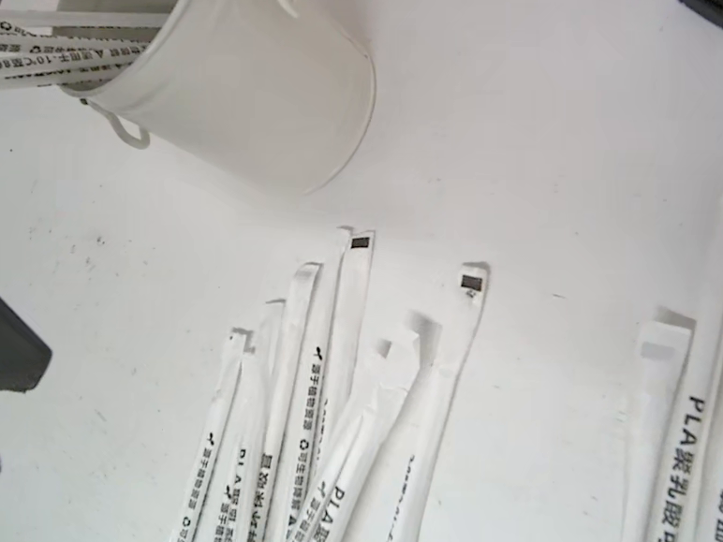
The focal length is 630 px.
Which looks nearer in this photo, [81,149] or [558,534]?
[558,534]

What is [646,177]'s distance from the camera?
0.23 metres

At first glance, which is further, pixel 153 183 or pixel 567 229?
pixel 153 183

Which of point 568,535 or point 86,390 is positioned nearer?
point 568,535

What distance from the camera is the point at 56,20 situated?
0.820 feet

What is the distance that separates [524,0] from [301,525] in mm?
232

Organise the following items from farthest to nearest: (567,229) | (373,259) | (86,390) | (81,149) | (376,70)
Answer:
(81,149), (86,390), (376,70), (373,259), (567,229)

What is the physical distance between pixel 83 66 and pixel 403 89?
142 millimetres

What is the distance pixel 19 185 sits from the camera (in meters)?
0.49

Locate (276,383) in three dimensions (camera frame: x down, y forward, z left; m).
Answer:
(0.048, 0.299, 0.039)

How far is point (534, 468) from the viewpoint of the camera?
0.754 ft

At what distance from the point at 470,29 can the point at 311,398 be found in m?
0.17

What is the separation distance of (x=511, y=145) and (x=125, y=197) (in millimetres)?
260

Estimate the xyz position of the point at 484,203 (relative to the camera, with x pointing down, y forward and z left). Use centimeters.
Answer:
(-2.7, 26.4, -5.2)

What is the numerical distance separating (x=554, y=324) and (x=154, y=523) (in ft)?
0.72

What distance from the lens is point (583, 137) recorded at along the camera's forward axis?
24.6cm

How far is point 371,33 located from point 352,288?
0.13m

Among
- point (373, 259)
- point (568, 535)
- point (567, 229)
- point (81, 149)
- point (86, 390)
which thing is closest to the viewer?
point (568, 535)

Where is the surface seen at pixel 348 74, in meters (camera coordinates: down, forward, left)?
(-0.087, 0.291, 0.006)

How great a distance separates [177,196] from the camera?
0.38 m

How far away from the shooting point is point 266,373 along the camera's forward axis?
0.30 meters

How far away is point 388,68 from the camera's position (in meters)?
0.31

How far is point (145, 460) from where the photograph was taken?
1.115 ft
